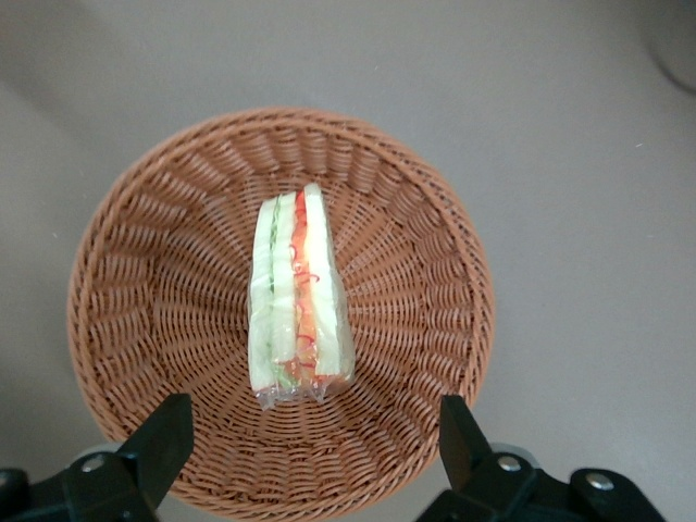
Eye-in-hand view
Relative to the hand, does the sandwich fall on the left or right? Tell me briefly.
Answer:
Left, I think.
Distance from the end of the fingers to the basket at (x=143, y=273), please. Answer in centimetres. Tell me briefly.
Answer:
The fingertips are 21.7 centimetres from the basket.
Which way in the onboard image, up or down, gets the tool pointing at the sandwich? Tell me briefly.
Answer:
Up, as the camera sees it.
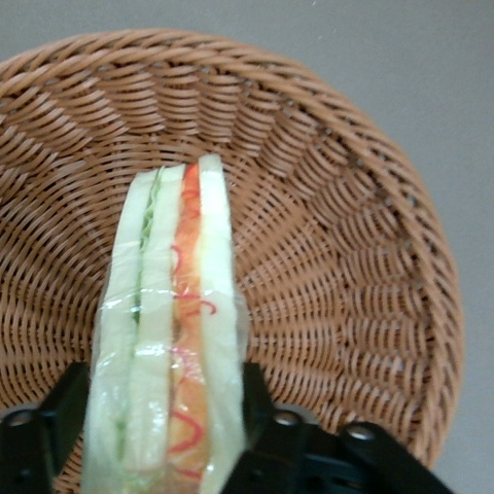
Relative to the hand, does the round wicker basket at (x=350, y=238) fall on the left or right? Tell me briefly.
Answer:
Right, I think.
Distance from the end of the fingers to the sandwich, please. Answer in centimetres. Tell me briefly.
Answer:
The fingertips are 3.9 centimetres from the sandwich.
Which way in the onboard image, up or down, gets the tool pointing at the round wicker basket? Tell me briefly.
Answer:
Up, as the camera sees it.
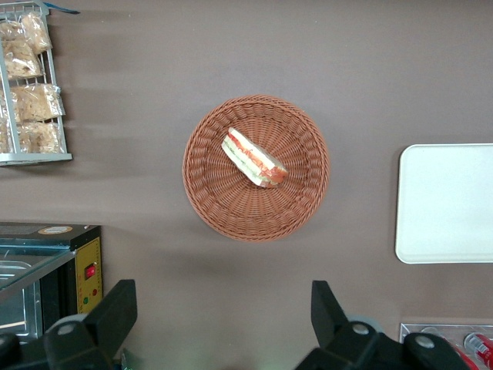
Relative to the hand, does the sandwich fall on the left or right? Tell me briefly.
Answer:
Right, I think.
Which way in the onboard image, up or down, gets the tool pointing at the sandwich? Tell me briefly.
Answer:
Up, as the camera sees it.
